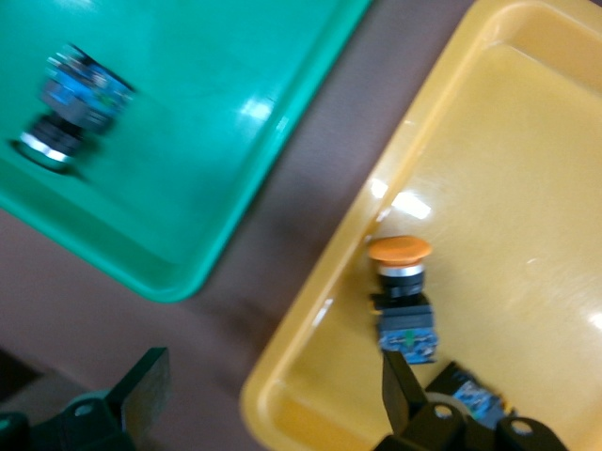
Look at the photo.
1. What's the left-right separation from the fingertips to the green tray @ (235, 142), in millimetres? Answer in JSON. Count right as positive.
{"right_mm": -35}
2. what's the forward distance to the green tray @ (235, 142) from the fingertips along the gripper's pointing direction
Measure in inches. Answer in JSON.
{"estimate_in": 3.9}
